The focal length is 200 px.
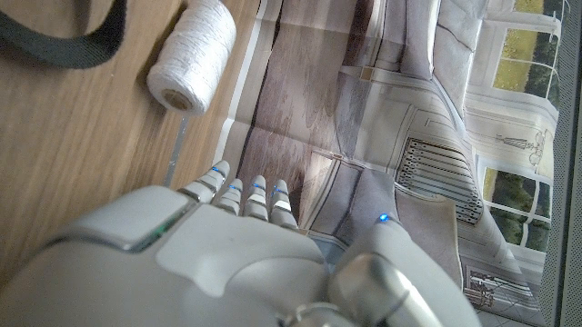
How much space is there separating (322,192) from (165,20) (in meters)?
0.35

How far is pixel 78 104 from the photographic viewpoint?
0.12 meters

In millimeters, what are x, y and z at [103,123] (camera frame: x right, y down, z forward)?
(-129, -29, 141)

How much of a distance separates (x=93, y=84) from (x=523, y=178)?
2.768 feet

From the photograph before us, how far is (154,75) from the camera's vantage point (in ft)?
0.53

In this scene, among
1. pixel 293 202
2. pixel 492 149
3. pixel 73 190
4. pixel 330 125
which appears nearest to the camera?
pixel 73 190

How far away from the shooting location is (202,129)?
321mm

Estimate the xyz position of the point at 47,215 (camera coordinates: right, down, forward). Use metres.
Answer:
(-0.142, 0.026, 0.120)

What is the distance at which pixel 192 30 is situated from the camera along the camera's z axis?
0.17 meters

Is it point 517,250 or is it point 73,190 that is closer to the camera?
point 73,190

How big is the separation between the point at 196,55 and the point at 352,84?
380 mm

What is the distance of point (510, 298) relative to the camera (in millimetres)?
462

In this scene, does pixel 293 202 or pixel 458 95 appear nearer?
pixel 293 202

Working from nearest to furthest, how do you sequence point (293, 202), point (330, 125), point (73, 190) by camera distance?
point (73, 190)
point (293, 202)
point (330, 125)

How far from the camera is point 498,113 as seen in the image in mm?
537

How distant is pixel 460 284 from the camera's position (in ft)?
1.48

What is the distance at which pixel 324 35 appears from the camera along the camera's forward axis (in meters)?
0.45

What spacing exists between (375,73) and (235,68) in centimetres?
30.3

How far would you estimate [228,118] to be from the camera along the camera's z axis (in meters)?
0.44

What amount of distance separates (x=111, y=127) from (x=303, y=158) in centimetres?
33.6

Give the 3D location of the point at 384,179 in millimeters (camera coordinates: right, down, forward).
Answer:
(227, 24, 472)

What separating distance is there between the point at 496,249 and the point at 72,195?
70.4 cm

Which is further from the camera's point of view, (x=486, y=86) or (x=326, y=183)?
(x=486, y=86)
